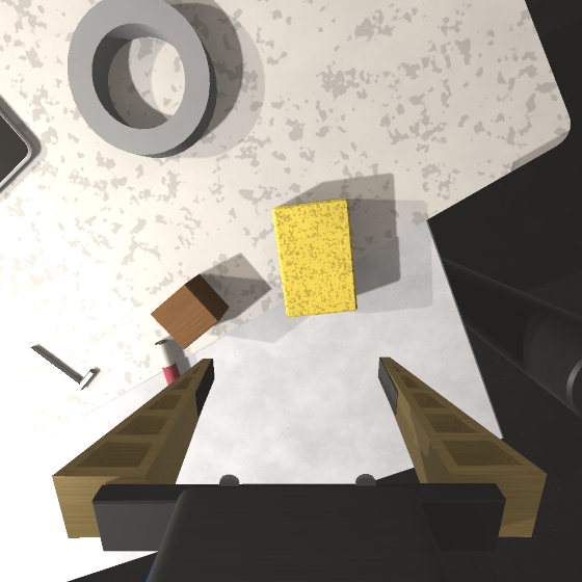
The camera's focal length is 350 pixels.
Question: Nearer to camera: the hex key at (x=62, y=369), or the sponge at (x=316, y=257)?
Answer: The sponge.

Question: How far from the camera would you say the cube at (x=190, y=311) is?
Answer: 0.308 m.

Question: distance camera the battery at (x=167, y=361)
Answer: 0.356 m.

Question: In terms of distance from the camera, does the spot at (x=132, y=327) exceed the spot at (x=471, y=575)? Answer yes or no.
Answer: No.

Question: From the camera, how far is the spot at (x=5, y=252)?
Answer: 0.347 m.

Question: Estimate the camera's range to the spot at (x=271, y=184).
Answer: 0.320 m.

Question: What is the depth value of the spot at (x=38, y=248)?
Answer: 0.345 m.

Question: Looking at this photo, what's the depth of the spot at (x=133, y=353)?
Answer: 0.370 m.

